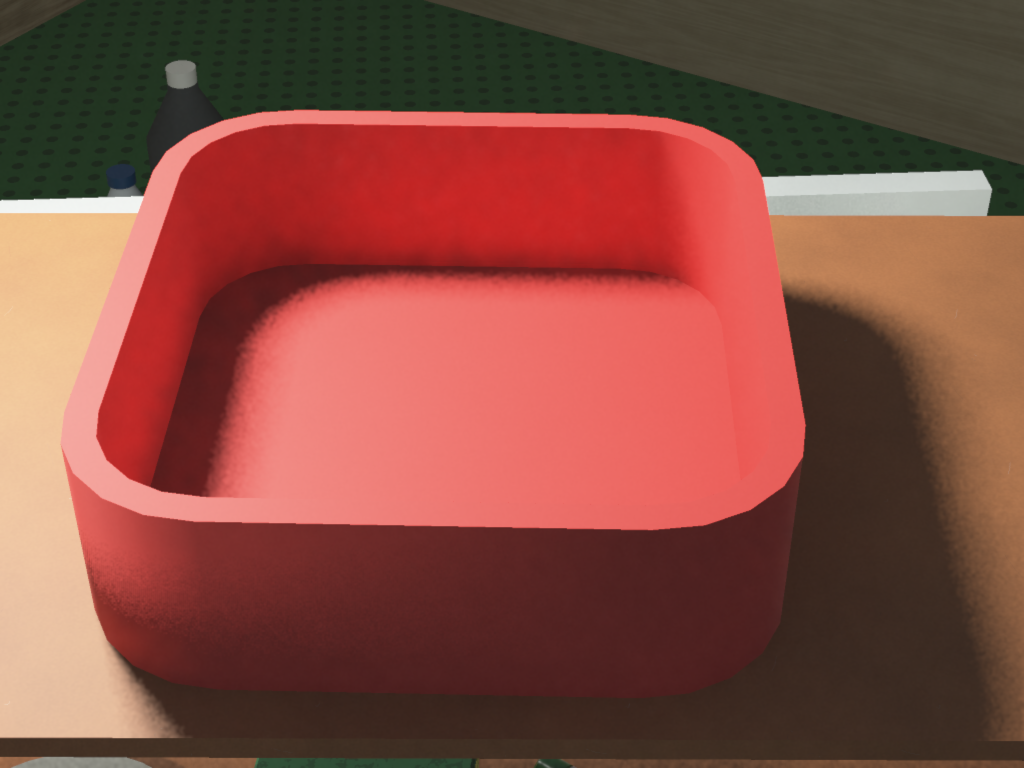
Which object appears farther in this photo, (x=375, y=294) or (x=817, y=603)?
(x=375, y=294)

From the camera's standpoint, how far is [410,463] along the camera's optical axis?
1.363 ft

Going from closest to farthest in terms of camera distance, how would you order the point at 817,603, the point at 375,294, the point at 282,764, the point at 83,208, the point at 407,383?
the point at 817,603
the point at 407,383
the point at 375,294
the point at 282,764
the point at 83,208

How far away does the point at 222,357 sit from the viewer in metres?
0.449

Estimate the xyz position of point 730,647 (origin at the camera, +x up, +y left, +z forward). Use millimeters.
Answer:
(-55, -45, 359)

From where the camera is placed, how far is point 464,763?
0.571 meters

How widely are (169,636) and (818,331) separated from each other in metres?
0.199

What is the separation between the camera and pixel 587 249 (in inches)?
18.84

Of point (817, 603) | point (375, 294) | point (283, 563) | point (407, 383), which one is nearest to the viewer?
point (283, 563)

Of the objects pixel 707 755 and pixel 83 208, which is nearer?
pixel 707 755

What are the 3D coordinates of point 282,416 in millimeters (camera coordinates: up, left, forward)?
(-8, 57, 430)

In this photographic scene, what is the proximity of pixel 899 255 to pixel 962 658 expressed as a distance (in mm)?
157

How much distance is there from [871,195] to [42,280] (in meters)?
0.569

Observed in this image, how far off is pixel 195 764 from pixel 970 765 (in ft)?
0.895

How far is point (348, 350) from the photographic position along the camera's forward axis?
0.452 meters

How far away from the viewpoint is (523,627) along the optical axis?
34.9cm

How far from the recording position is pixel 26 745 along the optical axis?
1.160 ft

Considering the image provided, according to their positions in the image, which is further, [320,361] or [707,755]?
[320,361]

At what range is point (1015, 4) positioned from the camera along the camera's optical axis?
10.470ft

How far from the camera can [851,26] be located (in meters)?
3.394

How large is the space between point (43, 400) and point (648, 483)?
0.156 m

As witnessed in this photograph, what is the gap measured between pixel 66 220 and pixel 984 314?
0.263 metres

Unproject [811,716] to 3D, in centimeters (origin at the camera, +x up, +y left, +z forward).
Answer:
(-6.9, -6.2, 35.7)
